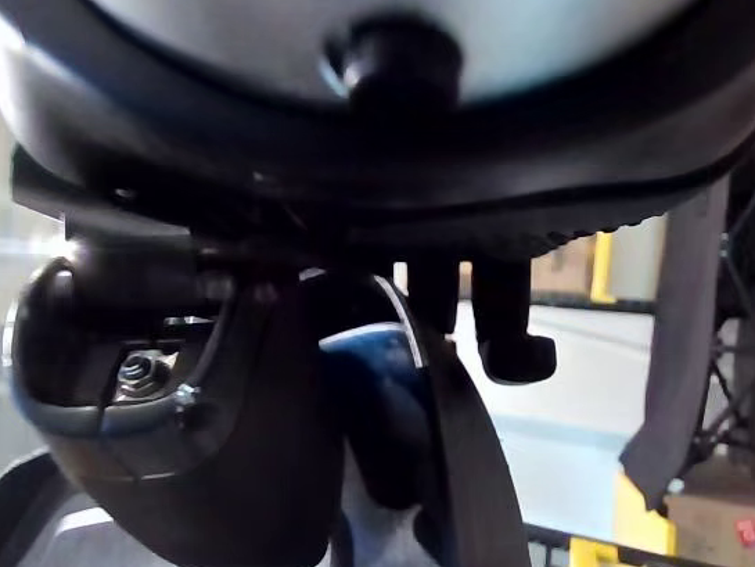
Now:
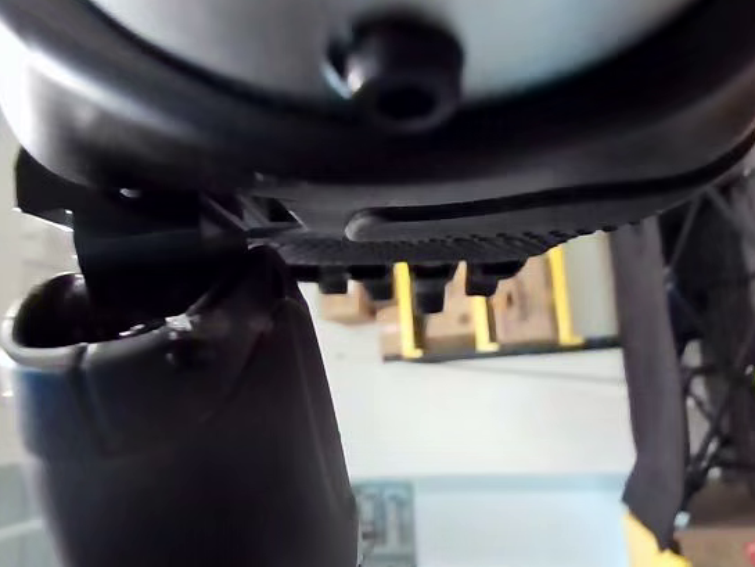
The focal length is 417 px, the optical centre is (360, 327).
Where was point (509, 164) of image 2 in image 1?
on the gripper
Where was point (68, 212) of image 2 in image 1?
on the gripper
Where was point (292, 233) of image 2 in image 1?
on the gripper
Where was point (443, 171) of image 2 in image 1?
on the gripper
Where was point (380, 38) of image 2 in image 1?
on the gripper
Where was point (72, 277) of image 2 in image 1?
on the gripper
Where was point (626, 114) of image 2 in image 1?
on the gripper
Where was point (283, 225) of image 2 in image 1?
on the gripper
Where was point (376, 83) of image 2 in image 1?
on the gripper
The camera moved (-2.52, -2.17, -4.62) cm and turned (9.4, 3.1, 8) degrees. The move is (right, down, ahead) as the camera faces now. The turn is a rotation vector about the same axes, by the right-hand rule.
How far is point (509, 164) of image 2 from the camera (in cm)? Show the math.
Same point in image 1: it moves with the camera, so can't triangulate
Depth by eye ≈ 5.7 cm
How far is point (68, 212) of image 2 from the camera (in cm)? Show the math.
Same point in image 1: it moves with the camera, so can't triangulate
Depth by eye ≈ 5.8 cm
